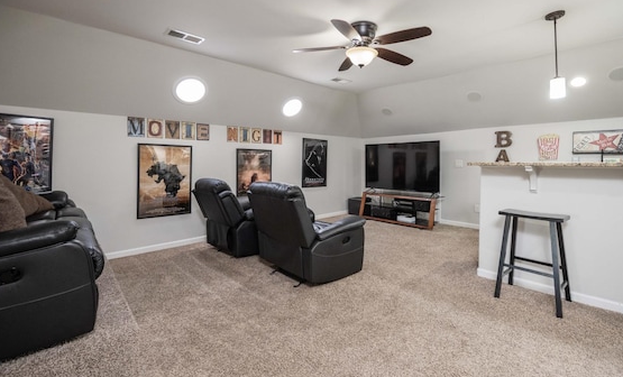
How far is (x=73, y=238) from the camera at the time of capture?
1.86 metres

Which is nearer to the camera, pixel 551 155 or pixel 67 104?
pixel 67 104

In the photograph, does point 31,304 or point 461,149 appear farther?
point 461,149

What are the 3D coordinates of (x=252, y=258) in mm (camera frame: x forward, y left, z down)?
(3969, 766, 911)

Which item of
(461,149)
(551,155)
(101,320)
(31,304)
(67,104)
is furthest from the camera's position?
(461,149)

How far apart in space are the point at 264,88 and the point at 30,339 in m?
4.03

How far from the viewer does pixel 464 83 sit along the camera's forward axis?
4.79 meters

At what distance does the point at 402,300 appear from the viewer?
2733mm

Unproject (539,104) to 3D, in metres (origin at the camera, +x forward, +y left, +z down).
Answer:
(4.57, -3.58, -1.31)

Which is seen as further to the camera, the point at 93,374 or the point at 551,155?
the point at 551,155

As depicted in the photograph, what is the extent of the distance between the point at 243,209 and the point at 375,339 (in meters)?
2.45

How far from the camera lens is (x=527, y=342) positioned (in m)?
2.03

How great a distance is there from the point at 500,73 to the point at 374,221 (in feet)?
11.6

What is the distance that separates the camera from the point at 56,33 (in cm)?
311

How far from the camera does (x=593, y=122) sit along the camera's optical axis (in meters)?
4.38

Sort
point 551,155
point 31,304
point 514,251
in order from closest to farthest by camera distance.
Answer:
1. point 31,304
2. point 514,251
3. point 551,155

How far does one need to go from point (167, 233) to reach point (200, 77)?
91.2 inches

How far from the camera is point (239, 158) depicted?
5.33 m

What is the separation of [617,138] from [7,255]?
6634 millimetres

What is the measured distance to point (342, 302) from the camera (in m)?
2.70

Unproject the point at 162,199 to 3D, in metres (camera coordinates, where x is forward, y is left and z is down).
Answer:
(4.53, 2.17, 0.16)

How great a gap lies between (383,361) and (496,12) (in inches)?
124

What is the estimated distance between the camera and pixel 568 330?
2165 millimetres
